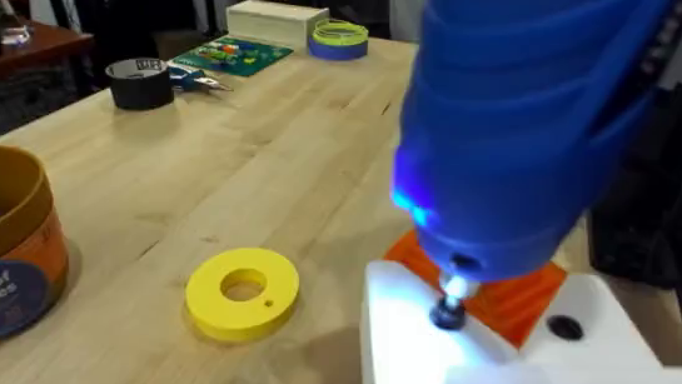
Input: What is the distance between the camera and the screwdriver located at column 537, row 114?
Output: 10.3 centimetres.
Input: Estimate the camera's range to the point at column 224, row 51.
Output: 86.5 centimetres.
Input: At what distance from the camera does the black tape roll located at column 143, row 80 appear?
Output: 64.9 centimetres.
